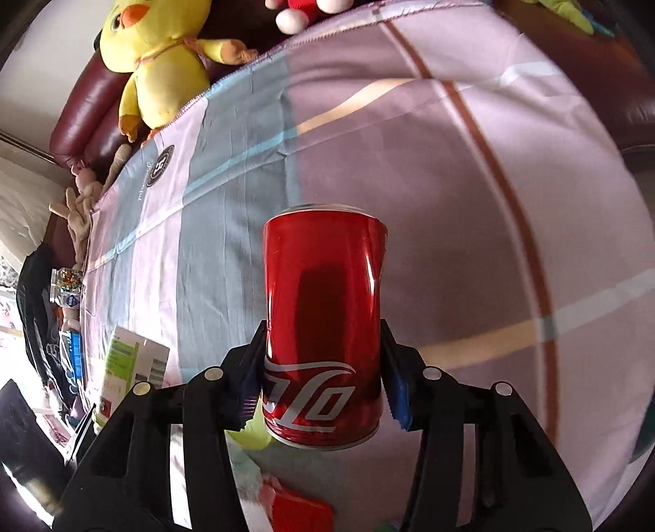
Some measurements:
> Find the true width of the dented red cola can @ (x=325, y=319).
Approx. 4.1cm.
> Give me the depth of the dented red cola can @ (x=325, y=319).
Approx. 8.1cm.
